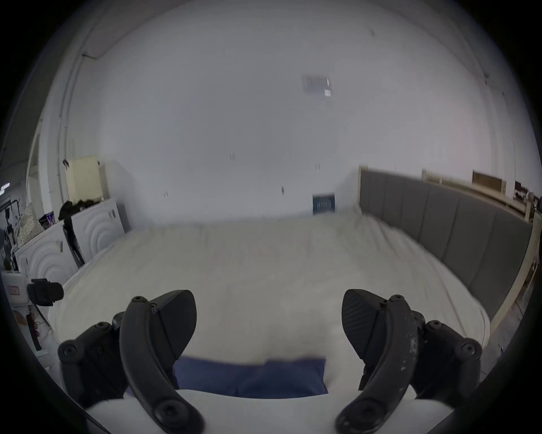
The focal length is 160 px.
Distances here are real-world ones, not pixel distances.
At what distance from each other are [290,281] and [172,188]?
1.181m

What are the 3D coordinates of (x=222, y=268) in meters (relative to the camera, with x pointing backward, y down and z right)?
(-0.612, 0.205, -0.198)

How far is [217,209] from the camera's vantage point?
1208 millimetres

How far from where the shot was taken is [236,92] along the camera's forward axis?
0.916 m

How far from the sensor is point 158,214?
4.027 feet

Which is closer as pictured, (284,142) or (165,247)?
(165,247)

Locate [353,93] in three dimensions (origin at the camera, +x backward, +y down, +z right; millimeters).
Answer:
(-899, -974, 642)

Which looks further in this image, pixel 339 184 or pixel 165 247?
pixel 339 184

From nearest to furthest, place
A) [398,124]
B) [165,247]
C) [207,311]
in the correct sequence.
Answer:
[207,311]
[165,247]
[398,124]

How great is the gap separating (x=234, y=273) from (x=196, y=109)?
1176 millimetres

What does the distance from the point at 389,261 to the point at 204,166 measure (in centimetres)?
126.5

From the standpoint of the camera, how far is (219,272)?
58.5 centimetres

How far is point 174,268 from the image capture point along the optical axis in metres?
0.609

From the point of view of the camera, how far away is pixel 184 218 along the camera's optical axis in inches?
48.61

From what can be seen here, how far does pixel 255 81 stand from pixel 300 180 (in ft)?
2.699

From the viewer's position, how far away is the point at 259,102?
951 millimetres

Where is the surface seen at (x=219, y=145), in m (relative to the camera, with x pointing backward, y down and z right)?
(-1.054, -0.526, -0.375)

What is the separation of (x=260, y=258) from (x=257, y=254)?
3.5cm

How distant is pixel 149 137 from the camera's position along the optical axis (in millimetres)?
1004

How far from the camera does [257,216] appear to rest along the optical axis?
1.228 meters

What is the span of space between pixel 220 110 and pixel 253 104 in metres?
0.243

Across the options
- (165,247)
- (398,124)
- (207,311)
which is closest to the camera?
(207,311)
